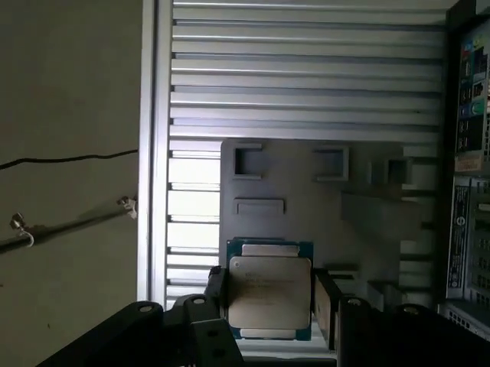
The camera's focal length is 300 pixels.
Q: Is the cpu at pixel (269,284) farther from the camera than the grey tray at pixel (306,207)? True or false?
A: false
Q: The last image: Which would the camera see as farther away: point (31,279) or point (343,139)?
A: point (31,279)
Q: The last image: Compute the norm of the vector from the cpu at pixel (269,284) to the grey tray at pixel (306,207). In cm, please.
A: 21.6
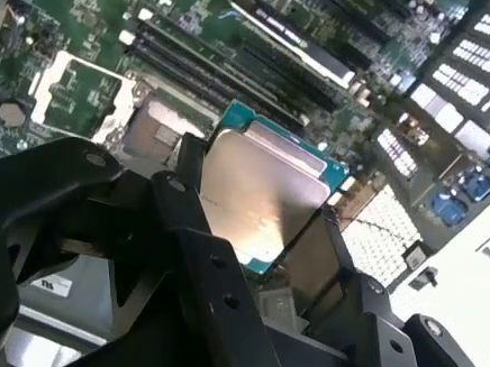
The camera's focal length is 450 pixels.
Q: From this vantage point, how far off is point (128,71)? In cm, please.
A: 34.7
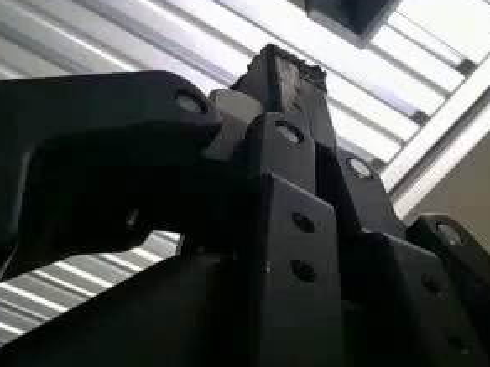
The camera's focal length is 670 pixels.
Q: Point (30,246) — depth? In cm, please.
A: 9.7
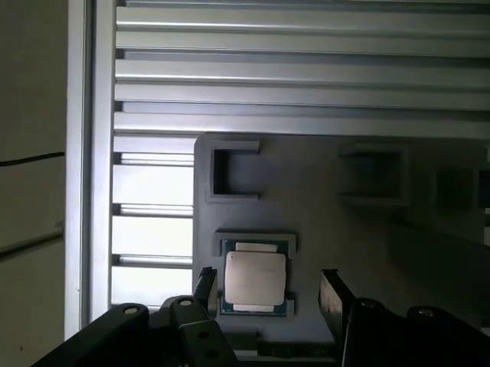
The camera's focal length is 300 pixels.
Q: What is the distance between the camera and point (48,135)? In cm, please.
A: 106.2
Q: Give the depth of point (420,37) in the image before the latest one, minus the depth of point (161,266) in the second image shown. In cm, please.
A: 26.4
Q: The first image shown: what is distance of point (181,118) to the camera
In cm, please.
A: 36.8
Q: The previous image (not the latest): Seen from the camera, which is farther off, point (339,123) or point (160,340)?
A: point (339,123)
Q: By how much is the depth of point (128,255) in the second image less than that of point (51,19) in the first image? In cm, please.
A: 108.2
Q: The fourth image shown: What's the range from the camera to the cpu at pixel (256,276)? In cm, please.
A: 21.1
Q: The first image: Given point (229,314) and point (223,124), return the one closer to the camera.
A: point (229,314)
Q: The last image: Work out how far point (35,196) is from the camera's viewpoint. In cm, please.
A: 106.8
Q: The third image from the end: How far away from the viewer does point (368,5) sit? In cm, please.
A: 32.8
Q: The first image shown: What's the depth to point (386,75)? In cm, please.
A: 36.0
